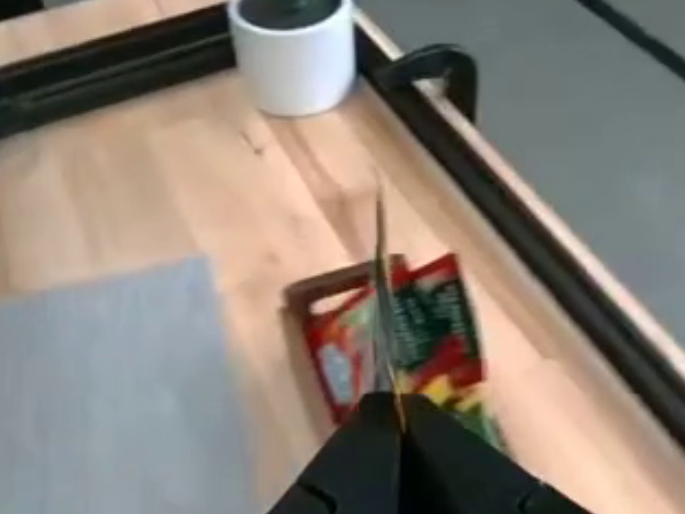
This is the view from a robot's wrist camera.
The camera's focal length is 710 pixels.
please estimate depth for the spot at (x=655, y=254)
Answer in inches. 61.2 inches
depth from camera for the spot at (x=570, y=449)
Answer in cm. 37.1 centimetres
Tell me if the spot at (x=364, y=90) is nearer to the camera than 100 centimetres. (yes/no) Yes
